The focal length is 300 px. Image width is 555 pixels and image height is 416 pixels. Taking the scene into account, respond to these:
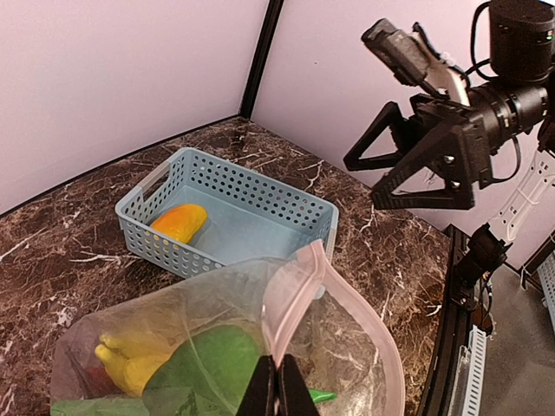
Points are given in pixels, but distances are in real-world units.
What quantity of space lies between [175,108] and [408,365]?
724 millimetres

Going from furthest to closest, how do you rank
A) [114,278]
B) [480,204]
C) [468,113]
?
[480,204], [114,278], [468,113]

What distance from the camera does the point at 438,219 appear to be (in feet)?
2.52

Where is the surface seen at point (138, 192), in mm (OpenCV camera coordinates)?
(-188, -24, 397)

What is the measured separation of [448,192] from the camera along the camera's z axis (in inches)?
7.54

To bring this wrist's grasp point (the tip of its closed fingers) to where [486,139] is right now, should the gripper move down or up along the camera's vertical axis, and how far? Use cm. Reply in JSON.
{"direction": "up", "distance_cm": 10.5}

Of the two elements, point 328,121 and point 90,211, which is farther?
point 328,121

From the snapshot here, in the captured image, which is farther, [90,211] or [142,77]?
[142,77]

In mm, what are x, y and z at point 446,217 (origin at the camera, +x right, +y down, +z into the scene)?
(507, 25, 754)

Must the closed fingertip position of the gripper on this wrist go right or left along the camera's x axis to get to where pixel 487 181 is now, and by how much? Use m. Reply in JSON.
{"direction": "right", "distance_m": 0.167}

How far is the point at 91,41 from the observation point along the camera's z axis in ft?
1.30

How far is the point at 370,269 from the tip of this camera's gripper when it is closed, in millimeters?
475

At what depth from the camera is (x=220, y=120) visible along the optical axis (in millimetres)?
848

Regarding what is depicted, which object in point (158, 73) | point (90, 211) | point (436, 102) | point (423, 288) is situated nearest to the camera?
point (436, 102)

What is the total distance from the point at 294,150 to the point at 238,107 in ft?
0.85

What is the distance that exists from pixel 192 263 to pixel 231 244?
0.378 feet

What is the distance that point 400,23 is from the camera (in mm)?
590

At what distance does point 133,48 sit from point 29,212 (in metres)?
0.36

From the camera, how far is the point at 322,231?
500 mm

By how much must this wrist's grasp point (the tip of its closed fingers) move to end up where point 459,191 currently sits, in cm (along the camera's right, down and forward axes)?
(13.3, -6.6, 9.1)

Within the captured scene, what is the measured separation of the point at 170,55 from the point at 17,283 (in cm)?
53.2

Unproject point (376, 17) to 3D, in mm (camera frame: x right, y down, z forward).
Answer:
(272, -487, 614)

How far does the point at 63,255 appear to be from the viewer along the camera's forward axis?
0.37 m

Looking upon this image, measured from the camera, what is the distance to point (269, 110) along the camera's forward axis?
91.7 centimetres

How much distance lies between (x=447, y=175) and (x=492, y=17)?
13.4cm

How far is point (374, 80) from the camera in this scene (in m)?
0.70
